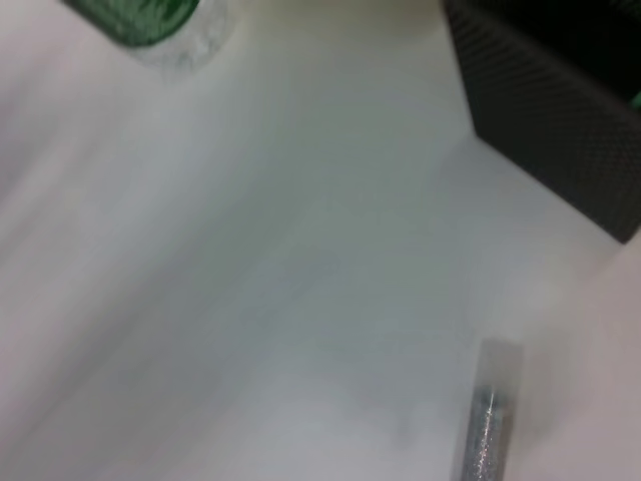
How far into the scene is the point at (338, 309), counting from the camera?
A: 250mm B: 152mm
A
How long would a straight line from the point at (436, 294) to the point at (76, 111) be?
A: 102mm B: 207mm
B
If you measured straight from the point at (338, 309) to the point at (540, 172) with a ruler, what would you get?
A: 22mm B: 46mm C: 94mm D: 11mm
C
Which is further off, the point at (460, 314) or the point at (76, 111)?
A: the point at (460, 314) B: the point at (76, 111)
B
I'm wondering how far the point at (535, 449) is from the point at (460, 314).
A: 105mm B: 54mm
B
Give me the depth of the point at (535, 449).
A: 419mm B: 217mm C: 58mm D: 112mm
B
How far does the camera sit from the point at (436, 294)?
A: 239mm B: 351mm
A
